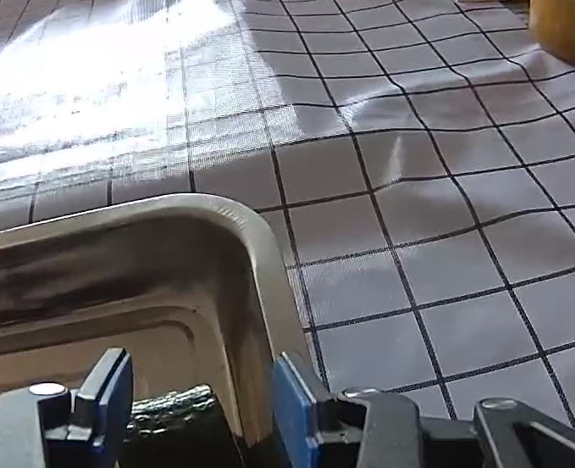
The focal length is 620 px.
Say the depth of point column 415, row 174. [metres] Around 0.293 m.
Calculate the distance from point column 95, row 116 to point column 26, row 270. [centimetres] Approximately 13.6 cm.
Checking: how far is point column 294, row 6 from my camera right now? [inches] 18.1 in.
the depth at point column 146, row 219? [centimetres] 24.9 cm from the camera.
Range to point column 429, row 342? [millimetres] 230 mm.
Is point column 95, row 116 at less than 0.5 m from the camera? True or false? true
